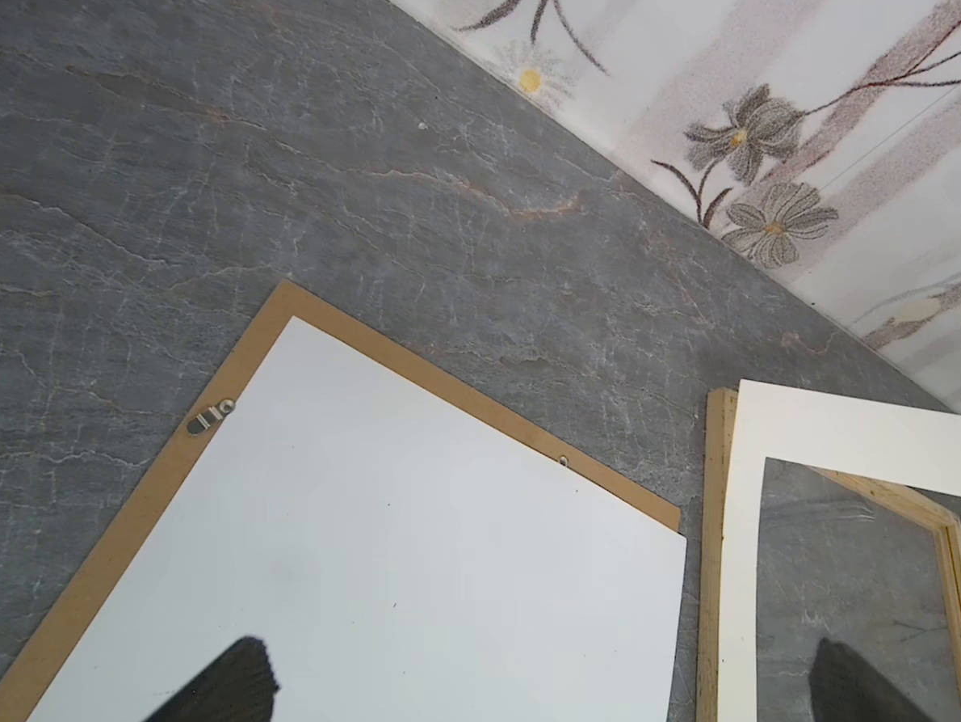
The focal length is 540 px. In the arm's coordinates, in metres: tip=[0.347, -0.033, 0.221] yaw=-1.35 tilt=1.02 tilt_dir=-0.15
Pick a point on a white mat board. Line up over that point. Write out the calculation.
White mat board: at (455, 594)
Where the gripper would land: (315, 651)
Gap right in the picture ~ 0.068 m
Gap up in the picture ~ 0.026 m
Picture right, in the arm's axes = (cos(yaw), sin(yaw)) = (cos(-1.35), sin(-1.35)) = (0.219, -0.976)
Picture up, in the arm's axes = (-sin(yaw), cos(yaw)) = (0.976, 0.219)
Move = gap right * picture right + gap up * picture up = 0.068 * (0.219, -0.976) + 0.026 * (0.976, 0.219) = (0.040, -0.061) m
Goal = tip + move = (0.347, -0.033) + (0.040, -0.061) = (0.387, -0.094) m
Length of the move = sqrt(0.040**2 + (-0.061)**2) = 0.073 m
Lined up before moving (within 0.02 m)? 0.073 >= 0.02, so no
